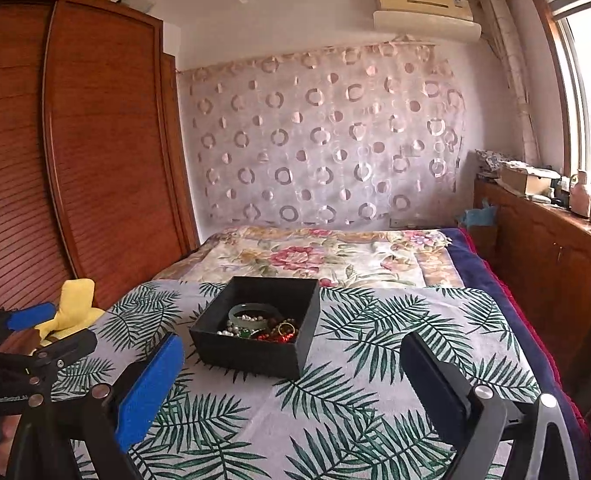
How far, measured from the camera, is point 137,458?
158 mm

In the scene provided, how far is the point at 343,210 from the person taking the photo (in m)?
2.163

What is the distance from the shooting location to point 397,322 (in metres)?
0.329

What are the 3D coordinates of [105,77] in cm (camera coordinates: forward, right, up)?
(77.5, -81.1, 73.1)

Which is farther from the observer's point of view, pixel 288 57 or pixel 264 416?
pixel 288 57

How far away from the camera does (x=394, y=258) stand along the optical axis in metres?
1.146

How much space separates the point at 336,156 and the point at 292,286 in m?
1.843

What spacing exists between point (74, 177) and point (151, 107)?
1.987 feet

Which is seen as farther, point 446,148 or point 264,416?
point 446,148

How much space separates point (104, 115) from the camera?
0.829 meters

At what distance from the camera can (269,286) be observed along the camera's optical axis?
370mm

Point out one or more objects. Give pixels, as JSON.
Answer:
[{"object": "gold ring", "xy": [287, 329]}, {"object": "bangle", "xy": [253, 312]}]

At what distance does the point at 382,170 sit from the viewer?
78.22 inches

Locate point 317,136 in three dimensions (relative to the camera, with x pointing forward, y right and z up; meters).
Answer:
(1.995, 0.171, 0.820)

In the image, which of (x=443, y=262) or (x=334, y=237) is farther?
(x=334, y=237)

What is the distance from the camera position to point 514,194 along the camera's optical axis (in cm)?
124.1

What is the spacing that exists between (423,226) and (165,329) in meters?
2.103

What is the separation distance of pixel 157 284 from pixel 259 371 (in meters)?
0.355
